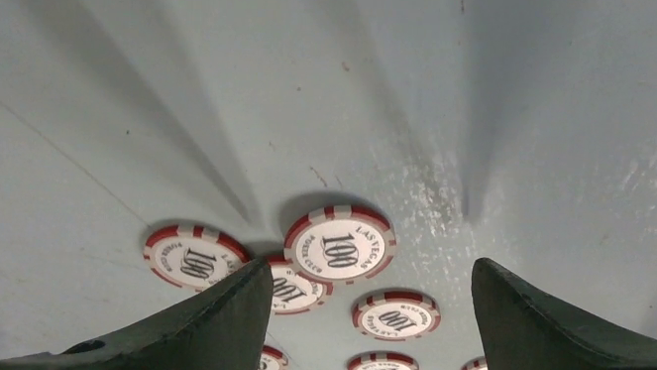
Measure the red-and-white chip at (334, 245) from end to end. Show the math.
Physical size ≈ 3.9 cm
Edge pixels: (284, 245), (395, 245)
Size in pixels = 395 − 284 = 111 px
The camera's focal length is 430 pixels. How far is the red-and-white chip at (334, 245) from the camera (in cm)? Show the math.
Depth = focal length × physical size / size in pixels = 430 × 3.9 / 111 = 15.1 cm
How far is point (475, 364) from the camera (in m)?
0.234
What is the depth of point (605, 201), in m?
0.142
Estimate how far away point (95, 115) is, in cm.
11.7
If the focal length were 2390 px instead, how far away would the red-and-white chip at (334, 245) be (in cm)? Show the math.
Depth = focal length × physical size / size in pixels = 2390 × 3.9 / 111 = 84.0 cm
